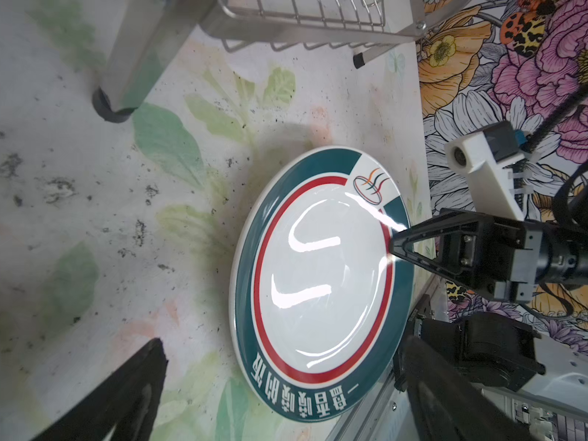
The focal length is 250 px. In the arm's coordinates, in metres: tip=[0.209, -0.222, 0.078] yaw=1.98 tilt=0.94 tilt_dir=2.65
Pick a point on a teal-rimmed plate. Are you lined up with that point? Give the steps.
Teal-rimmed plate: pixel (319, 282)
Spot straight below the gripper: (193, 310)
Offset right in the picture ≈ 0.109 m
Offset up in the picture ≈ 0.002 m
Picture right, in the arm's axes = (cos(yaw), sin(yaw)) = (cos(1.98), sin(1.98)) = (-0.398, 0.917)
Picture up, in the arm's axes = (-sin(yaw), cos(yaw)) = (-0.917, -0.398)
Move = offset right × picture right + offset up × picture up = 0.109 × (-0.398, 0.917) + 0.002 × (-0.917, -0.398) = (-0.045, 0.099) m
New position = tip + move = (0.209, -0.222) + (-0.045, 0.099) = (0.164, -0.123) m
Length of the move = √((-0.045)² + 0.099²) = 0.109 m
Lined up (within 0.02 m)? 0.109 ≥ 0.02, so no
